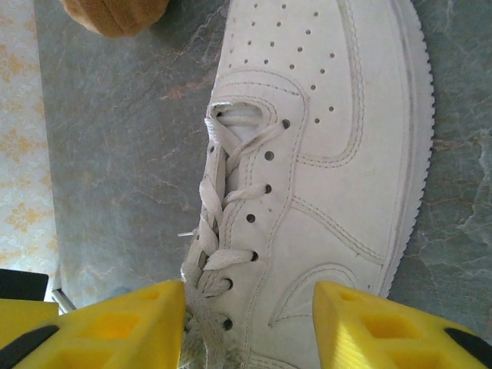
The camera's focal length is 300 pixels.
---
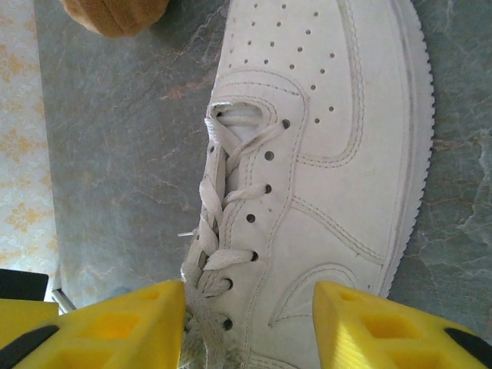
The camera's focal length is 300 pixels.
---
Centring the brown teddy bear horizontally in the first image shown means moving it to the right.
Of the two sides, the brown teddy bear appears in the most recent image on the left.
